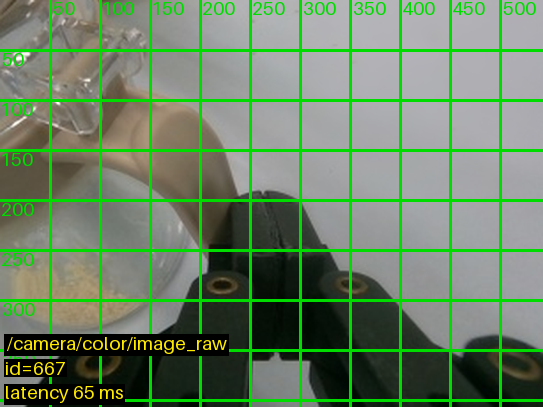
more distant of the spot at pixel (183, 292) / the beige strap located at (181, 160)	spot at pixel (183, 292)
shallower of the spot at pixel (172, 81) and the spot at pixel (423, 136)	spot at pixel (423, 136)
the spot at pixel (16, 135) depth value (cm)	6.6
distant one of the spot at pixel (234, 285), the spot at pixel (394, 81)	spot at pixel (394, 81)
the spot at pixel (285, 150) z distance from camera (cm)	17.6
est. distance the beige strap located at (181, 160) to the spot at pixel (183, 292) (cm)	8.4
